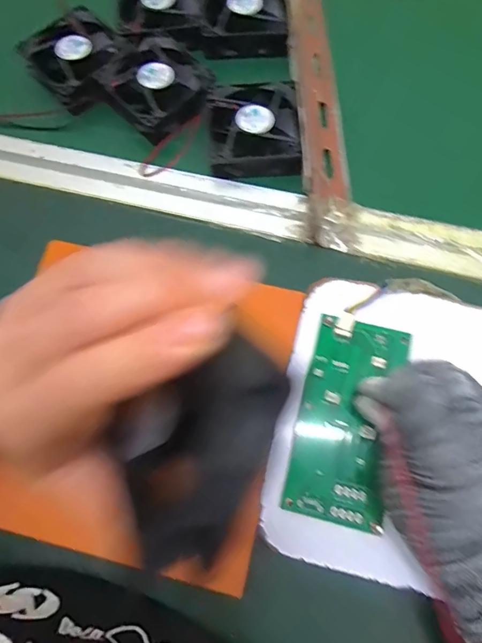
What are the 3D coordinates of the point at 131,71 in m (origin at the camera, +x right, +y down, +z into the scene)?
(-0.098, -0.224, 0.382)

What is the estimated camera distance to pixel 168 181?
0.36 meters

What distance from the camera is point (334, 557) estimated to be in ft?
0.89

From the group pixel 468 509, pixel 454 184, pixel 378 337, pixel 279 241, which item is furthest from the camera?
pixel 454 184

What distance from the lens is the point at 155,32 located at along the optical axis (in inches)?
15.61

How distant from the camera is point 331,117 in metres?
0.38

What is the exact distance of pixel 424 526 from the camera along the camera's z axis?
0.22 meters

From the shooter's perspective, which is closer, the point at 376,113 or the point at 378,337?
the point at 378,337

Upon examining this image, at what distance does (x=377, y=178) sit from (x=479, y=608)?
0.42 meters

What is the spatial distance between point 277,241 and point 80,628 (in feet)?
0.95

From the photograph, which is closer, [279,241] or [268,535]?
[268,535]

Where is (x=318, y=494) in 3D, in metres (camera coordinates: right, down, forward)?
(0.051, 0.112, 0.276)

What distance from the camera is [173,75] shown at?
0.38 meters

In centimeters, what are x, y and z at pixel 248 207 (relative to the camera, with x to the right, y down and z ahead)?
(0.7, -9.8, 36.3)

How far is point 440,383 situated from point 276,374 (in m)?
0.15

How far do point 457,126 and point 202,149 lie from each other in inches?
11.98

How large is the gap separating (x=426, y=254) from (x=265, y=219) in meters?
0.13

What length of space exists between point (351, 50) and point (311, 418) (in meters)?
0.38

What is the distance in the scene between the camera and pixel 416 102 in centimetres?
46.7

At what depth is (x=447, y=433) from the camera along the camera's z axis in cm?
21.5

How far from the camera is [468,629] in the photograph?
8.68 inches

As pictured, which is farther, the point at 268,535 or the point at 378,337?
the point at 378,337

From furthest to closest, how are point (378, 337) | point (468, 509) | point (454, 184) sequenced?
point (454, 184), point (378, 337), point (468, 509)
